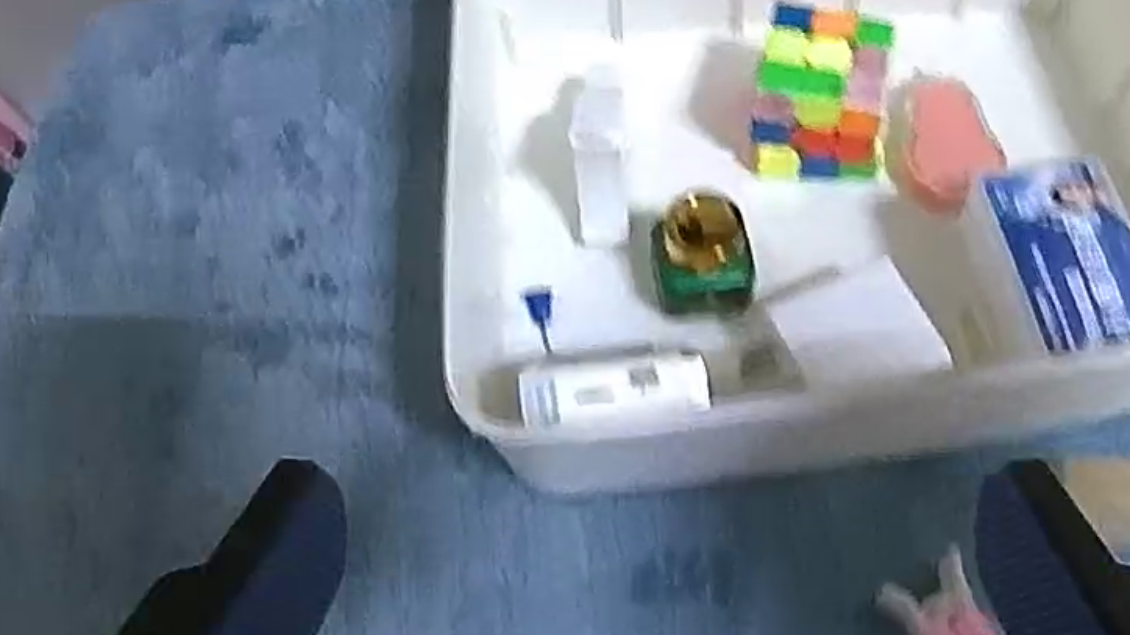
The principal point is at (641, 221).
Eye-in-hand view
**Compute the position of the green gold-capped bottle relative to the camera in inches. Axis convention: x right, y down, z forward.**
(0.8, 0.5, 14.0)

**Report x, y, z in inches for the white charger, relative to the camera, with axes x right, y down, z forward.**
(3.0, 1.7, 13.5)

